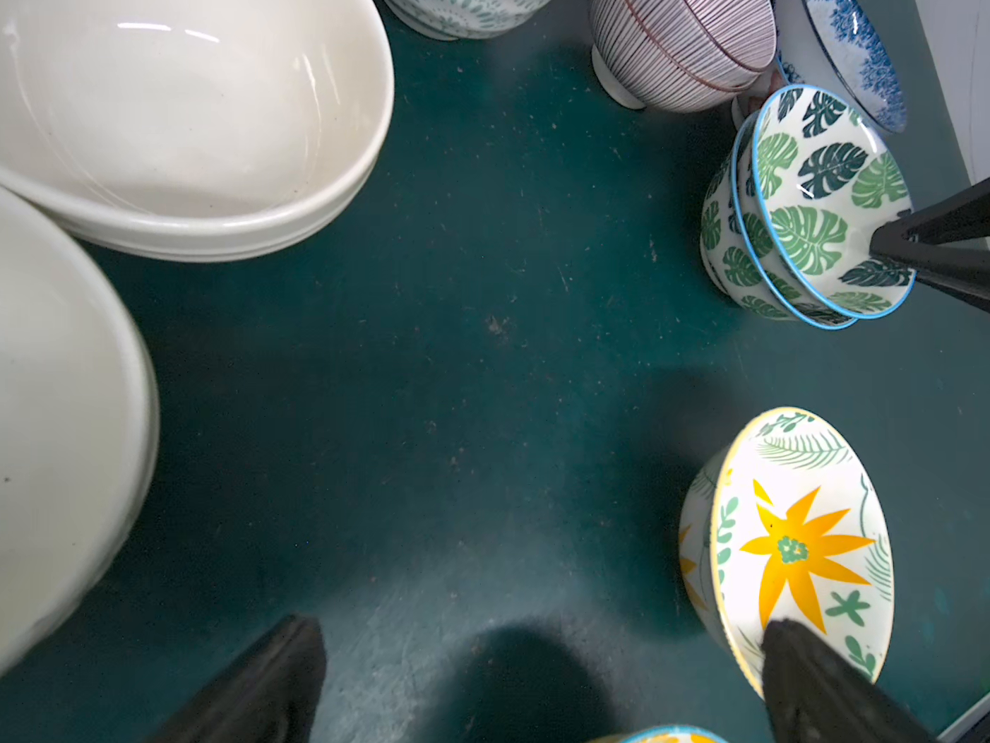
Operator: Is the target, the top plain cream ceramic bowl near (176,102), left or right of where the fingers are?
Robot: Left.
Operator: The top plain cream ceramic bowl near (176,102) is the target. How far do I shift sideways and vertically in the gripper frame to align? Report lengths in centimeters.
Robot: Left 13.0 centimeters, then up 9.4 centimeters.
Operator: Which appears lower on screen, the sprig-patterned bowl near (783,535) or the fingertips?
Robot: The fingertips.
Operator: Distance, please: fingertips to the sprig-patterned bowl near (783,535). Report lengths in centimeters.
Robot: 20.1 centimeters.
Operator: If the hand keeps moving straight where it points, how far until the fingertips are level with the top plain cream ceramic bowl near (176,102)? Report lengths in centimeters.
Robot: 12.8 centimeters.
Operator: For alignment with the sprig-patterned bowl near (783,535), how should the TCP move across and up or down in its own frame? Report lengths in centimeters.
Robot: Right 12.6 centimeters, then down 9.3 centimeters.
